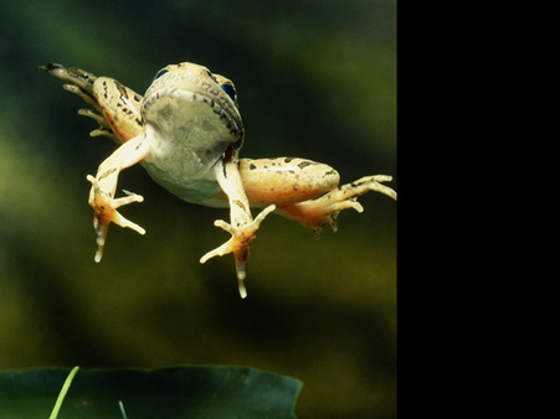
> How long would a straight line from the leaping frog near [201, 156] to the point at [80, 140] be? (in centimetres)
Around 4.5 centimeters.
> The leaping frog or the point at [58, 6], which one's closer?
Should be the leaping frog.
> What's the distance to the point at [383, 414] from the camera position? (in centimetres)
Looks like 23.7 centimeters.
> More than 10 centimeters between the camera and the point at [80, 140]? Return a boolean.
True
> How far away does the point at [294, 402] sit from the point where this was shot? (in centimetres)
Looks like 25.5 centimeters.
